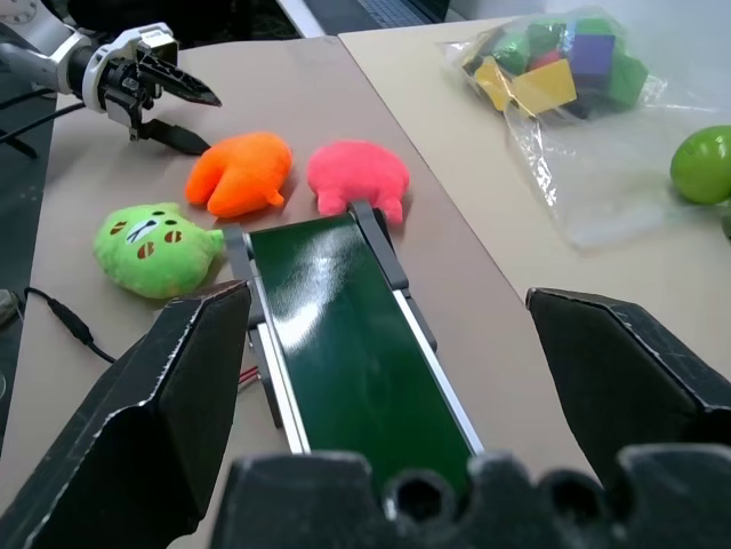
the depth at the toy seen at column 240, row 174?
A) 278 mm B) 408 mm C) 599 mm D) 189 mm
B
Depth reading at the belt seen at column 343, row 343?
A) 622 mm B) 287 mm
B
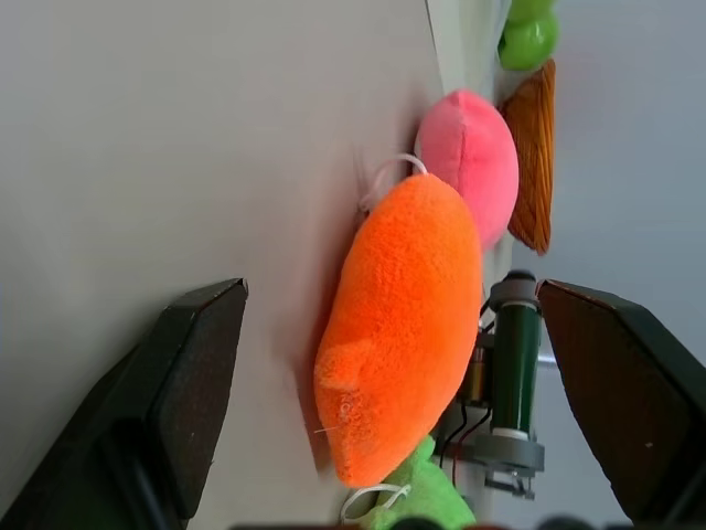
the depth at pixel column 62, row 320?
A) 70 mm B) 41 mm
A
Depth reading at the toy seen at column 404, row 320?
A) 77 mm B) 132 mm
B
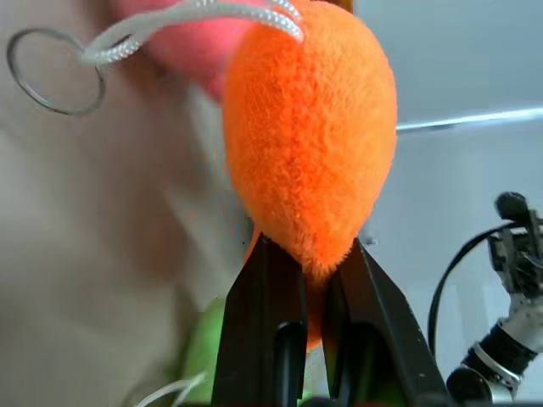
the depth at the orange toy seen at column 310, row 144?
A) 32 mm B) 112 mm C) 60 mm
C
Depth reading at pixel column 297, row 349?
A) 62 mm B) 44 mm
A
